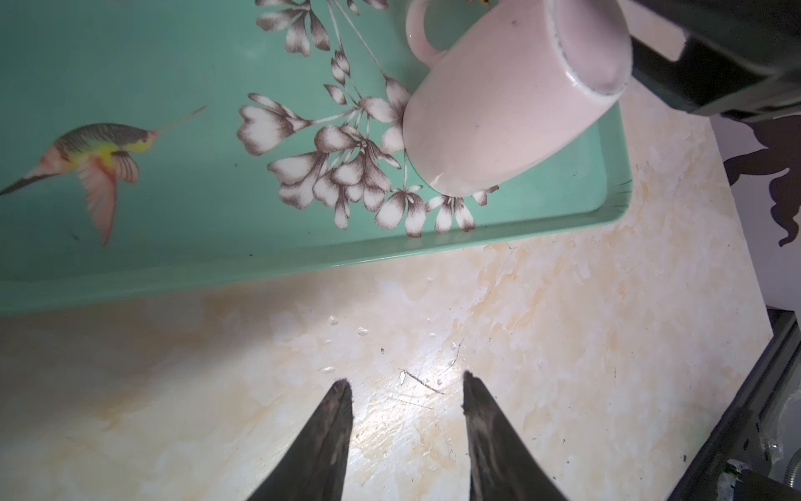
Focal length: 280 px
find the forward offset of the teal flowered tray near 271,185 from the fingertips along the tool axis -> Approximately 9.0 cm.
What's the planar correction from the current tool axis to the cream mug? -> Right by 5.3 cm, up by 9.4 cm.
Is the gripper currently to the right of the handle near 421,44, so that it must move left? Reply YES or NO. -> NO.
Along the approach direction, how far must the gripper still advance to reach the cream mug? -> Approximately 6.9 cm.
Give the lateral move that would center the gripper on the teal flowered tray. -> Left by 7.4 cm.
For alignment with the handle near 421,44, how much vertical motion in the tool frame does the gripper need? -> Up by 11.4 cm.
